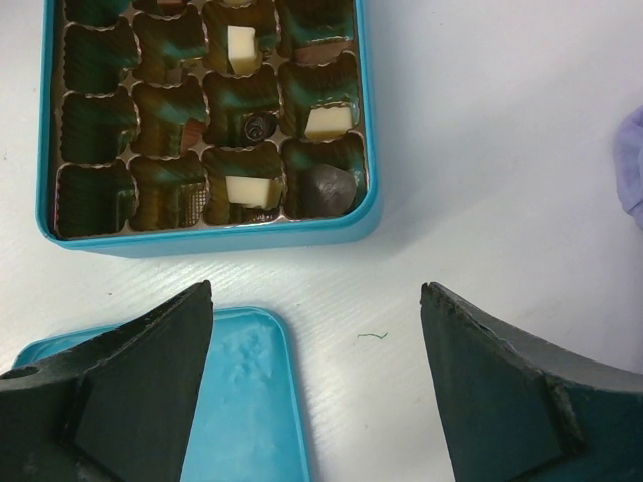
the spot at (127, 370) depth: 8.2 cm
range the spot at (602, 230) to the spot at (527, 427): 20.3 cm
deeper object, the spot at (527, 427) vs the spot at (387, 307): the spot at (387, 307)
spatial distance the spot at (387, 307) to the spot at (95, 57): 23.2 cm
